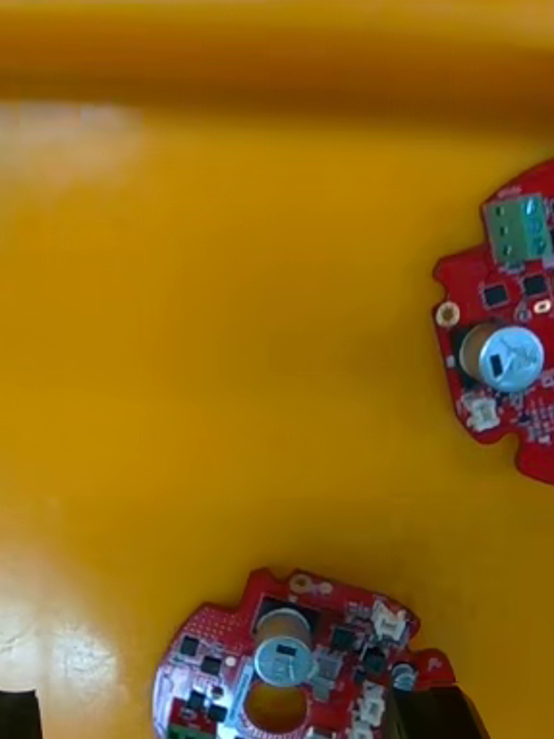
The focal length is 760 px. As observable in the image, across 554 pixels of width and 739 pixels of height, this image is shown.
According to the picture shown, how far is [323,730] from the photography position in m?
0.230

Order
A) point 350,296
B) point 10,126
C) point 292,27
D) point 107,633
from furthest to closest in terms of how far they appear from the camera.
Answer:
point 107,633, point 350,296, point 10,126, point 292,27

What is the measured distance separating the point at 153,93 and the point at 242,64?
3.4cm

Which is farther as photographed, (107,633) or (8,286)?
(107,633)

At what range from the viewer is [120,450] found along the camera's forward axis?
0.207 meters

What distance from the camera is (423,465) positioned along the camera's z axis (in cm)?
22.1

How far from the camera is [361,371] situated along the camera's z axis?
8.25 inches

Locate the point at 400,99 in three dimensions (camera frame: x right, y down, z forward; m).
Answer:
(0.030, -0.065, 0.184)

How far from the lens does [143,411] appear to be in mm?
204

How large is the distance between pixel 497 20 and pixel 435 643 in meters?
0.182

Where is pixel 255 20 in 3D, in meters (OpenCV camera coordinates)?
(-0.004, -0.057, 0.123)

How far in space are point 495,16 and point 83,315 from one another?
0.118 metres

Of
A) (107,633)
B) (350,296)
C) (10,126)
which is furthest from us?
(107,633)

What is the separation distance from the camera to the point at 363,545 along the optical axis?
8.89 inches

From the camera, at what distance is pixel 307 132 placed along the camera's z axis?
189 mm

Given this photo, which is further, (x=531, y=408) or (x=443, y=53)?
(x=531, y=408)

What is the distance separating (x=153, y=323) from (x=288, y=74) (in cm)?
7.1

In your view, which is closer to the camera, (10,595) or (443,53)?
(443,53)

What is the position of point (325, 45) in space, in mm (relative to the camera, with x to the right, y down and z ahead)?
(8, -57, 133)

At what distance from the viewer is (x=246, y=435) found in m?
0.210

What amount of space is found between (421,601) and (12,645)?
0.405 ft

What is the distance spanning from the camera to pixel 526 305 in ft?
0.670

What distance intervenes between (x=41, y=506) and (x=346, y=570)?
0.091 metres
